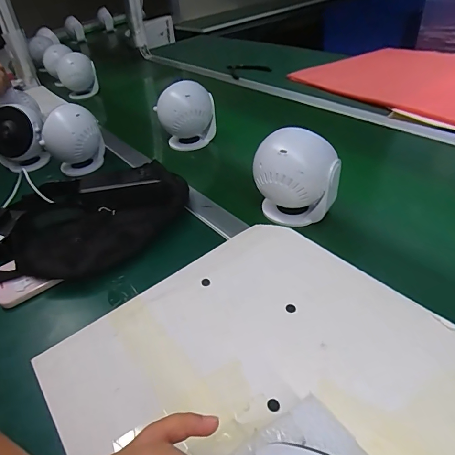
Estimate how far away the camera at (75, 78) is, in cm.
109.7
